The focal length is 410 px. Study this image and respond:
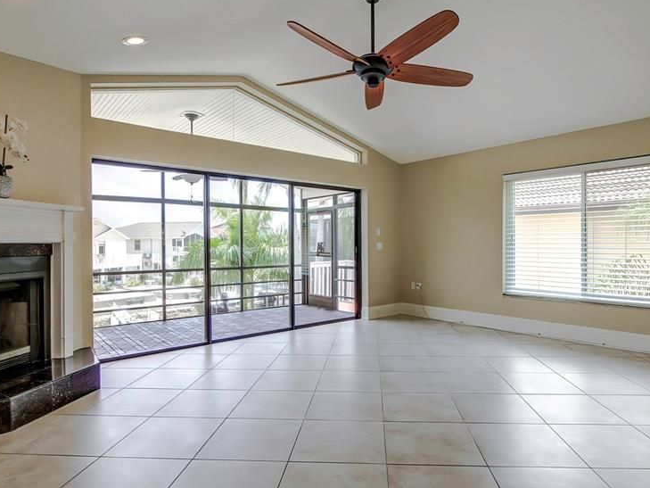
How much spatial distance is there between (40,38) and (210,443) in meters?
3.29

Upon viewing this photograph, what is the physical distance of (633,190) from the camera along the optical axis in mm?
4640

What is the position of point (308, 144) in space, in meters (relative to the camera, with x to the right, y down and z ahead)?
(-0.24, -1.43, 5.98)

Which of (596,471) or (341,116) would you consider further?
(341,116)

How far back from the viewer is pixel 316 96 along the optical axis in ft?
17.3

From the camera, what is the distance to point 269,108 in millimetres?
5489

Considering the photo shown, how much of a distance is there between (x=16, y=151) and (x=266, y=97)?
288 centimetres

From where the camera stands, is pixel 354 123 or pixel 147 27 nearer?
pixel 147 27

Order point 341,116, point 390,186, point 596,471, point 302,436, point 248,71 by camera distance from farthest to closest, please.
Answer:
point 390,186
point 341,116
point 248,71
point 302,436
point 596,471

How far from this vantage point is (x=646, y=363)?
4.13 metres

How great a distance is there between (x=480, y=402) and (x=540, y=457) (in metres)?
0.81

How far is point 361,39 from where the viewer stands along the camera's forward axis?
3.88 m

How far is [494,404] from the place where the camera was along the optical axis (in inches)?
123

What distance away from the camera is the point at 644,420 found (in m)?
2.81

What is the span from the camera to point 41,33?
3212mm

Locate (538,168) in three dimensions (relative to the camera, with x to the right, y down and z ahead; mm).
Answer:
(2785, -987, 5397)

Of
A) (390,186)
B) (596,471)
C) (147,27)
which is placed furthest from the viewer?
(390,186)

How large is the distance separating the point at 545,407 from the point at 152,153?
14.4 ft

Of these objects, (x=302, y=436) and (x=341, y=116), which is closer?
(x=302, y=436)

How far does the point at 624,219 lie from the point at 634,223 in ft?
0.34

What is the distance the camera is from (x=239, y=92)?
5107 mm

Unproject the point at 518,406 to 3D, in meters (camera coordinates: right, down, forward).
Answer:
(1.45, 1.22, 3.08)

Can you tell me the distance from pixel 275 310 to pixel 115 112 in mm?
3265
